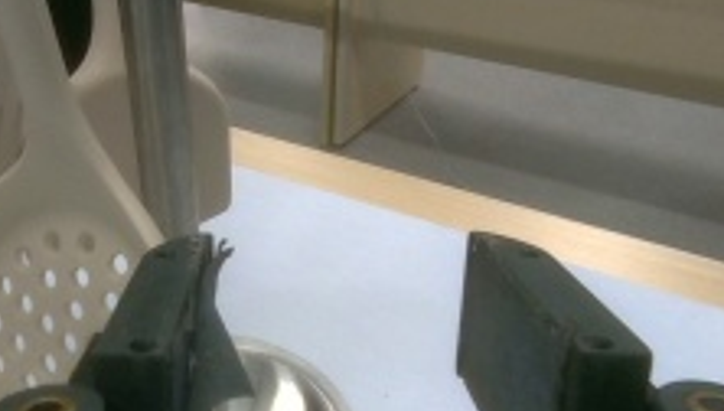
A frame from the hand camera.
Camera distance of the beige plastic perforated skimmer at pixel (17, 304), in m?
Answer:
It's about 0.19 m away.
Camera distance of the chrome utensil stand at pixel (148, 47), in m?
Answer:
It's about 0.20 m away.
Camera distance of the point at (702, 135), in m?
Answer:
It's about 2.02 m away.
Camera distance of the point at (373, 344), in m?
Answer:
It's about 0.37 m away.
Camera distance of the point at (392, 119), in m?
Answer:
It's about 2.01 m away.
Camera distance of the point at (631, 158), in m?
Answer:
It's about 1.87 m away.
